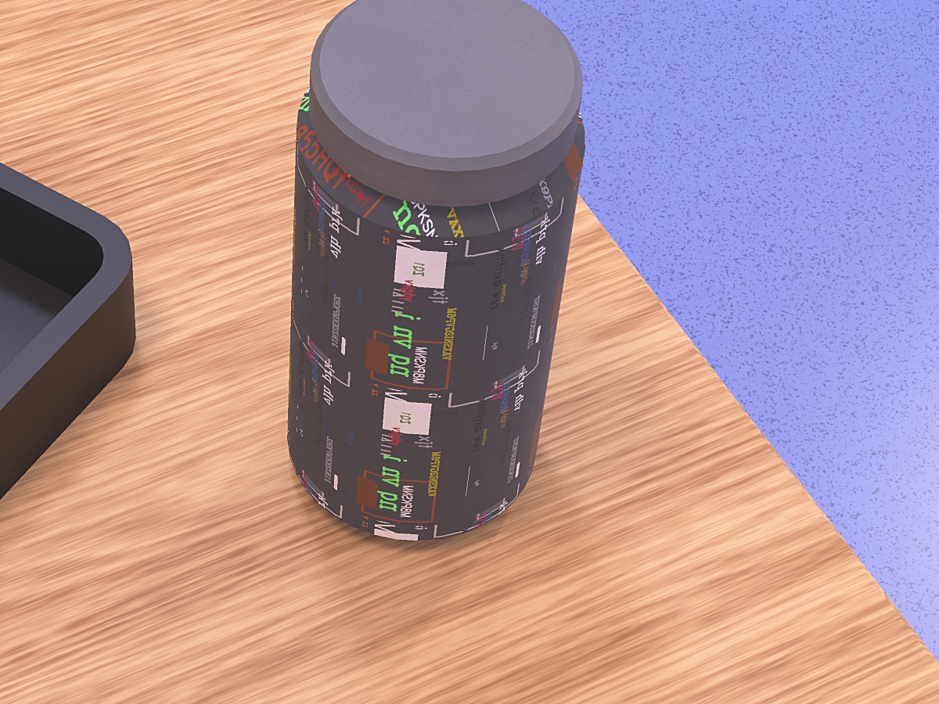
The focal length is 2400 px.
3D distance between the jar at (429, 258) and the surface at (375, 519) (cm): 10.1
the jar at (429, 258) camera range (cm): 52.7
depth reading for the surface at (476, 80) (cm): 52.5
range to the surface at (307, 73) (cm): 72.3
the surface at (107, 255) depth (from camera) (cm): 62.7
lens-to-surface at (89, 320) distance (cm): 61.4
